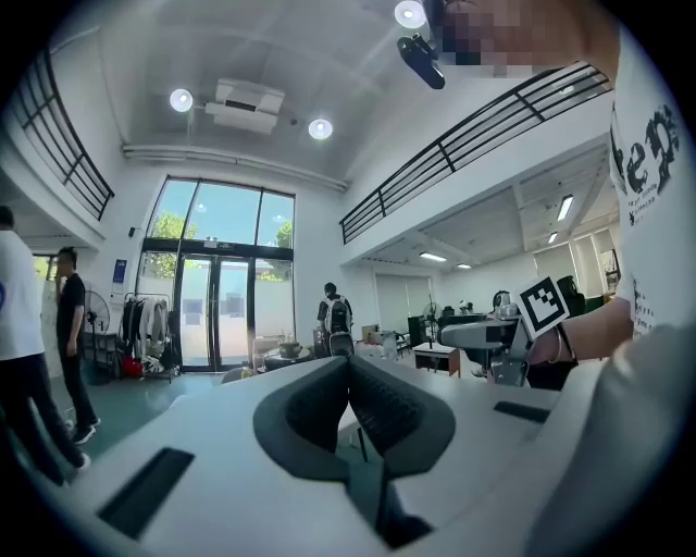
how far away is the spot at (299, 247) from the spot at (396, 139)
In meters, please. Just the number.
4.18

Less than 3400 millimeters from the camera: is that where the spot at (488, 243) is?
No.

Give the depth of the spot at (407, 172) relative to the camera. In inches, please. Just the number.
137

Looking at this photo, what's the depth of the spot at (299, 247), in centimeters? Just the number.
475

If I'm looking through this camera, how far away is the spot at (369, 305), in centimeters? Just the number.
566

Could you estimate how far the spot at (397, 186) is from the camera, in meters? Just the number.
3.70

